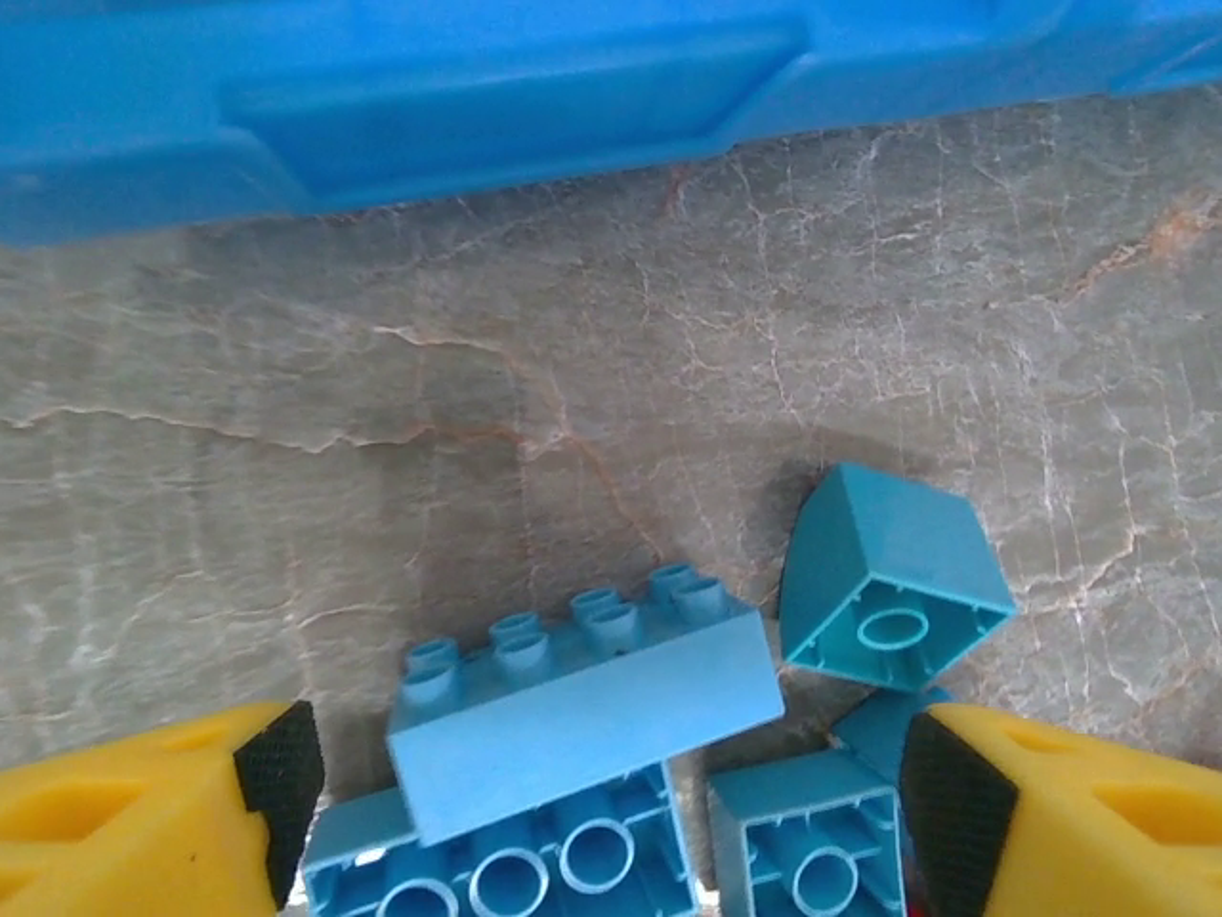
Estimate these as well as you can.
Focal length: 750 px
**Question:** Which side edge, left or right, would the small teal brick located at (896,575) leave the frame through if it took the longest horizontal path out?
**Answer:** left

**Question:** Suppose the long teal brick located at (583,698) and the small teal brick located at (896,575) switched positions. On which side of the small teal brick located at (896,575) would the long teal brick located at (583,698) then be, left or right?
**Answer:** right

